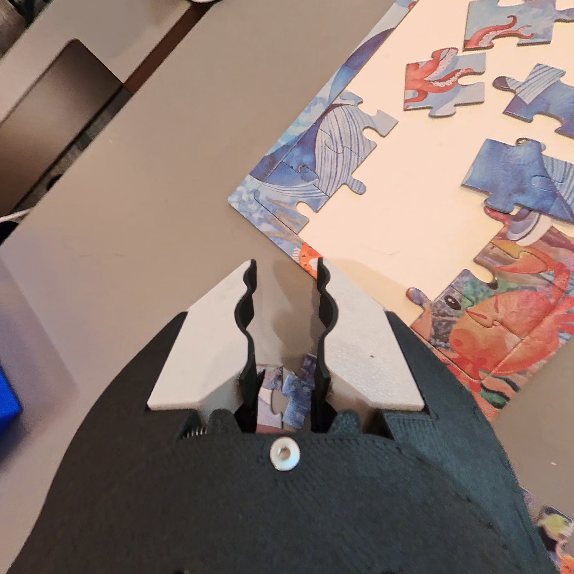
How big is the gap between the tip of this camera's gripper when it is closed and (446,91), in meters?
0.154

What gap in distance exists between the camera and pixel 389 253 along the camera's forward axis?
0.155m

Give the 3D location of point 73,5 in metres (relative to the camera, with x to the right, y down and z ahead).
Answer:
(-0.219, -0.289, 0.248)

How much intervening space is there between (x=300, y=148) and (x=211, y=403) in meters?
0.176

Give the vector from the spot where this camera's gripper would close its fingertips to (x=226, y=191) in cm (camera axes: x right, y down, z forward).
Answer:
(-4.7, -5.8, 3.4)

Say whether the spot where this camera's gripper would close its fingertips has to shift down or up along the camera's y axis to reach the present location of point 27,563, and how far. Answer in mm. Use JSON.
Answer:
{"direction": "down", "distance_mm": 61}

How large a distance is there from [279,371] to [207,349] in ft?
0.307

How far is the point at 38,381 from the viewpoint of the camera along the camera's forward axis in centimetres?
20.0

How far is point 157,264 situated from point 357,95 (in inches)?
7.67

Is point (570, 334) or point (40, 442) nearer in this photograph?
point (570, 334)

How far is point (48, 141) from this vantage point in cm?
23.2

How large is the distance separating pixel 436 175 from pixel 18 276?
1.155 ft

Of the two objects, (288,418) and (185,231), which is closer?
(288,418)

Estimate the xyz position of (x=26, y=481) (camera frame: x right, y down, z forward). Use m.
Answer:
(-0.207, 0.154, 0.191)

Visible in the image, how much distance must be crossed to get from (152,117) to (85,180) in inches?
3.25

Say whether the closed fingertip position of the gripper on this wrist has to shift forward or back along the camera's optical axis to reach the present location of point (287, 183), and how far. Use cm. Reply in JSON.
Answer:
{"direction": "forward", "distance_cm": 2.3}

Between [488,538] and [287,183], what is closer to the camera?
[488,538]

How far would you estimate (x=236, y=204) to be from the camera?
0.182 meters

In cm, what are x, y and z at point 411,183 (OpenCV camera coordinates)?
(8.1, -6.8, 15.7)

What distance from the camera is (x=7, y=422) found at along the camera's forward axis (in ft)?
0.642

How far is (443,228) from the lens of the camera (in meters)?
0.150

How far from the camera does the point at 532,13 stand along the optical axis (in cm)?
15.2

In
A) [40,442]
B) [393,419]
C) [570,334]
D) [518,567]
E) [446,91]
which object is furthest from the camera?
[40,442]

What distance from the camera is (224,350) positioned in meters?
0.077

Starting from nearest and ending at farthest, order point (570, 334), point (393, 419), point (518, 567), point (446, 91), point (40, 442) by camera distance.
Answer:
point (518, 567) < point (393, 419) < point (570, 334) < point (446, 91) < point (40, 442)

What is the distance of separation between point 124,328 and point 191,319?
138mm

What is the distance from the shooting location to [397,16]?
0.171 m
